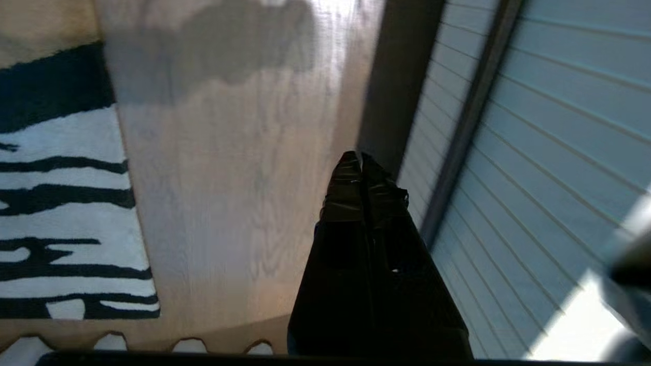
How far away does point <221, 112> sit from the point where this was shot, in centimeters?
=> ~54.4 cm.
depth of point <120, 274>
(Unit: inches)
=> ~27.0 in.
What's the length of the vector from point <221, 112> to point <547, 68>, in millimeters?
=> ~457 mm.
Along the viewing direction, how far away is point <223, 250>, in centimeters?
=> ~69.0 cm.
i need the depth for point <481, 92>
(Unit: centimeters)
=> ~27.8 cm.
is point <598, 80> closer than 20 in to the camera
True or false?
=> True.
